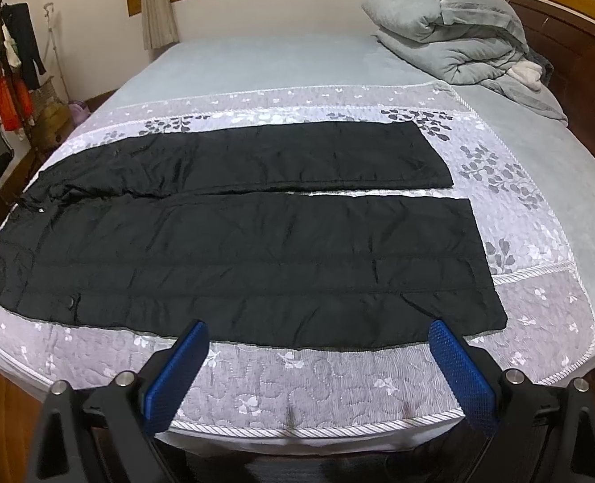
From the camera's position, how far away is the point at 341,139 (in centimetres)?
46.3

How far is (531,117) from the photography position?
2.043 ft

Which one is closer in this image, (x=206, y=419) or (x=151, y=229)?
(x=206, y=419)

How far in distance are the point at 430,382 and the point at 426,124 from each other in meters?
0.544

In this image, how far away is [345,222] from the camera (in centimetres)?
34.0

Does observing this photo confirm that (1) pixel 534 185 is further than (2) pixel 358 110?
No

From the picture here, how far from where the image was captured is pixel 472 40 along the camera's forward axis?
68.0cm

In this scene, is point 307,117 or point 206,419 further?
point 307,117

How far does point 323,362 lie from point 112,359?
0.809 feet

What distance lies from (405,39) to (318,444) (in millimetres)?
1285

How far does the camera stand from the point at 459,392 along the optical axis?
7.4 cm

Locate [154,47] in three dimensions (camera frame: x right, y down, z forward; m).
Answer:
(-1.129, -1.473, 1.495)

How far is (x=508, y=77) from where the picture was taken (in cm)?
71.1

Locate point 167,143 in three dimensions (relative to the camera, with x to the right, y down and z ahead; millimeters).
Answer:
(-267, -197, 486)

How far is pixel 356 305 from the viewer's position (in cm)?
27.9

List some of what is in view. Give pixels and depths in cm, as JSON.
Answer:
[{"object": "folded grey duvet", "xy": [449, 45], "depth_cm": 70.6}]

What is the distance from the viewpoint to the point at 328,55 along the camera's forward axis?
921 mm

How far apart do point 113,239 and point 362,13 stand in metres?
2.160
